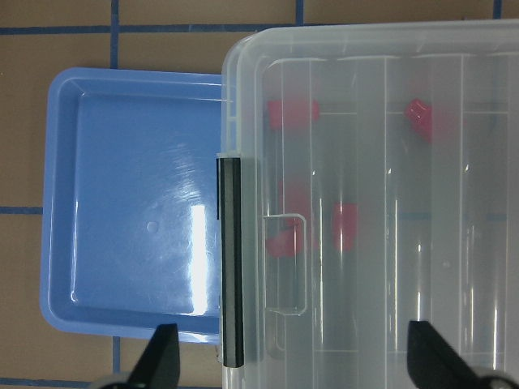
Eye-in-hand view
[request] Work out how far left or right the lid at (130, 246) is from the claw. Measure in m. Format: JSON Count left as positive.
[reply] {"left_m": 0.186}
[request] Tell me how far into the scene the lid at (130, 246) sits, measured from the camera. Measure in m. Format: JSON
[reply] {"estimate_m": 0.494}
